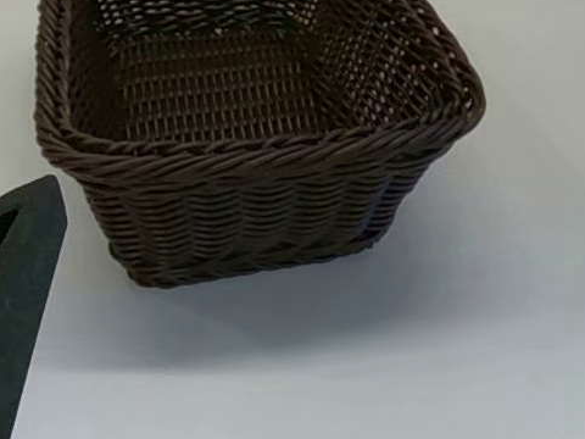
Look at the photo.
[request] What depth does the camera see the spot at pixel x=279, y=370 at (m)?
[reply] approx. 0.347 m
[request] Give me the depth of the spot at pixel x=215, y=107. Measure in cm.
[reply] approx. 50.7 cm
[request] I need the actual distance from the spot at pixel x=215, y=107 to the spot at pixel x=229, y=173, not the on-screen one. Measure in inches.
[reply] approx. 7.8 in
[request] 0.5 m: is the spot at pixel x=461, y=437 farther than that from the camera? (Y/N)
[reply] N
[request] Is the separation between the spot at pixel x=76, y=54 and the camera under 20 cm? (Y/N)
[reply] N
